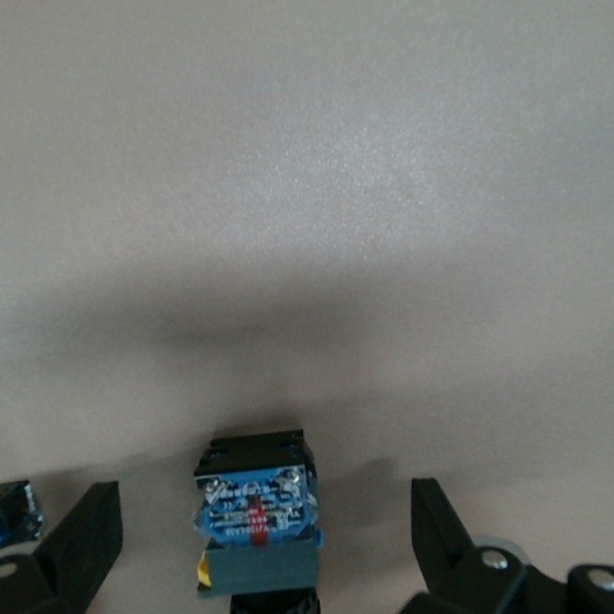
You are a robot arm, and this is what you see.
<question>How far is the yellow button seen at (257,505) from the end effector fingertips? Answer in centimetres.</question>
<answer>About 1.4cm.</answer>
